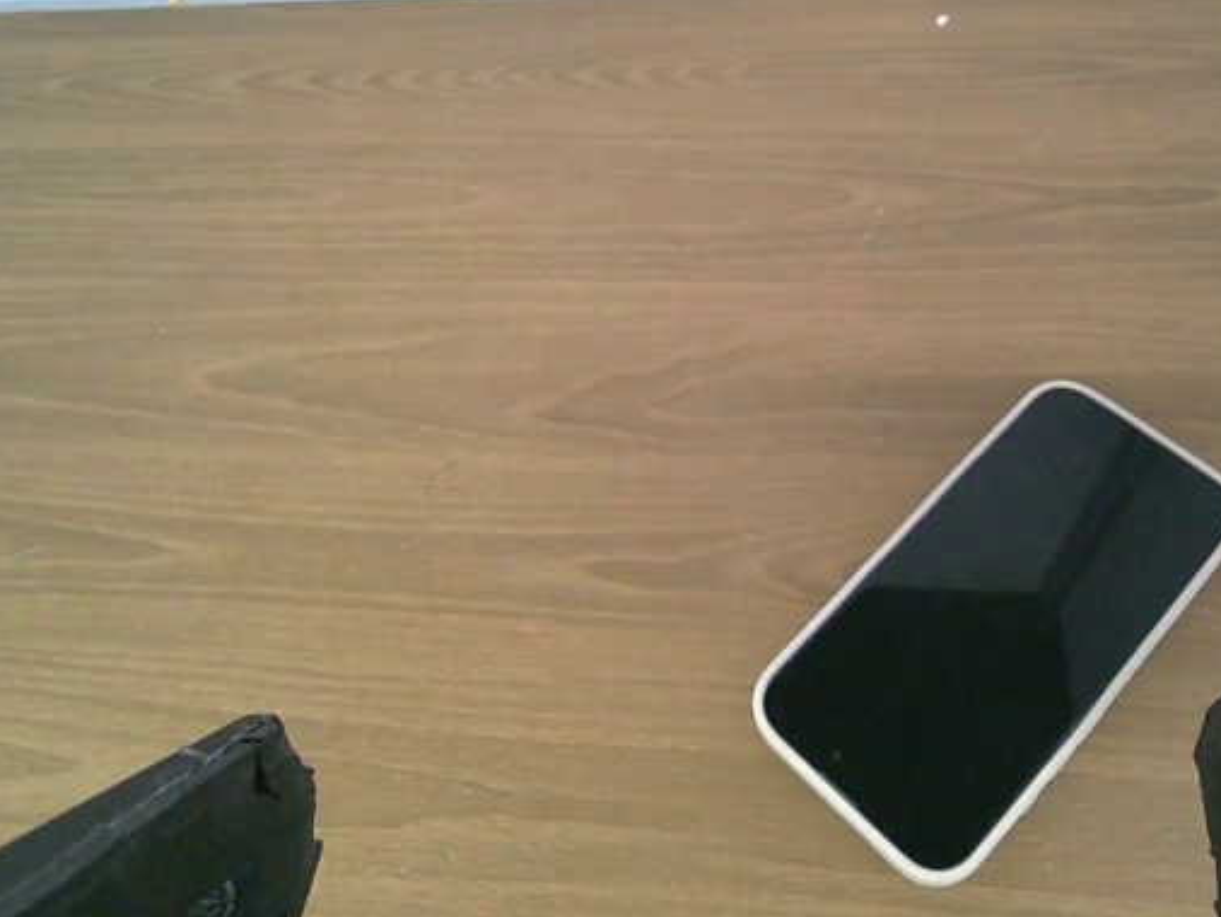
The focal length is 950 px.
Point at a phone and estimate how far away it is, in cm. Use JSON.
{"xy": [949, 679], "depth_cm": 26.3}
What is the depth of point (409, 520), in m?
0.316
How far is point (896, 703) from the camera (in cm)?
26.1
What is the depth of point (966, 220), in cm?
35.8
